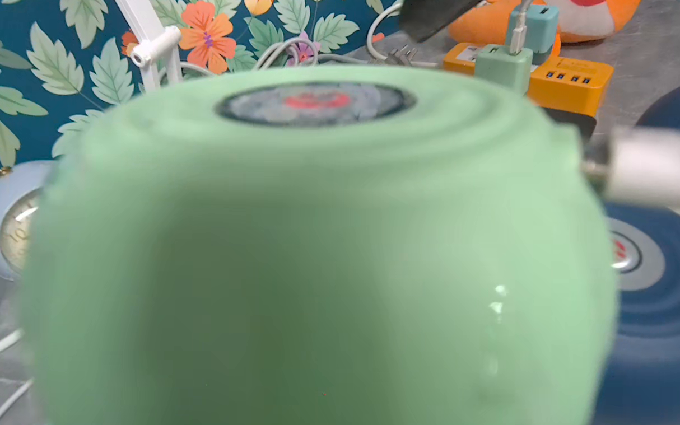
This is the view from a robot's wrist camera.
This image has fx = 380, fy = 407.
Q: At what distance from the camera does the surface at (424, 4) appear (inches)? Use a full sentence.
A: The estimated depth of the surface at (424, 4) from the camera is 5.8 in.
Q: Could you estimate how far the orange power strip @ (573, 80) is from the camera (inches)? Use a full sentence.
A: The orange power strip @ (573, 80) is at a depth of 14.3 in.
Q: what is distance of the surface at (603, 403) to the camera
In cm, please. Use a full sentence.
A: Relative to the camera, the surface at (603, 403) sits at a depth of 11.5 cm.
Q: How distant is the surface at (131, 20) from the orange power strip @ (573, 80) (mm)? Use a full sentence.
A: Going straight from the orange power strip @ (573, 80) to the surface at (131, 20) covers 389 mm.
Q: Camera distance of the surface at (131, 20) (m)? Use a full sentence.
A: The range from the camera to the surface at (131, 20) is 0.269 m.
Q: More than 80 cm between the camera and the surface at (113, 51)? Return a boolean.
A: false
